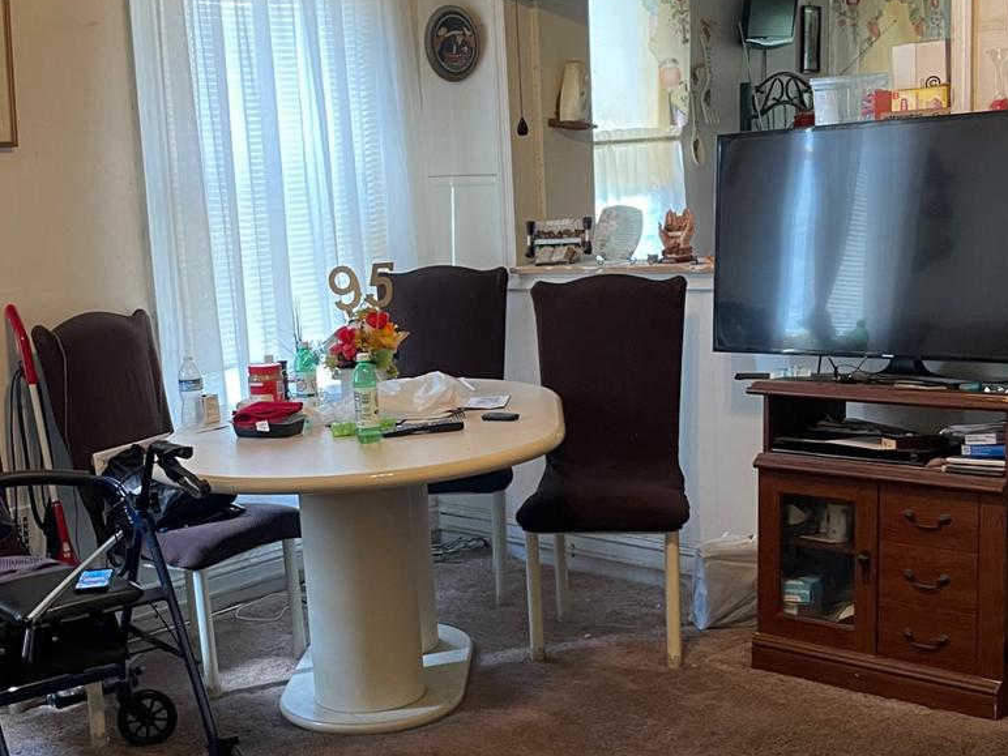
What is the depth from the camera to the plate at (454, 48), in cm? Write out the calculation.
Edges: (453, 4), (453, 83)
Real size across the line of sight ≈ 28.5 cm
Apparent size = 83 − 4 = 79 px
Focal length ≈ 1510 px
Depth = focal length × real size / apparent size = 1510 × 28.5 / 79 = 544.7 cm
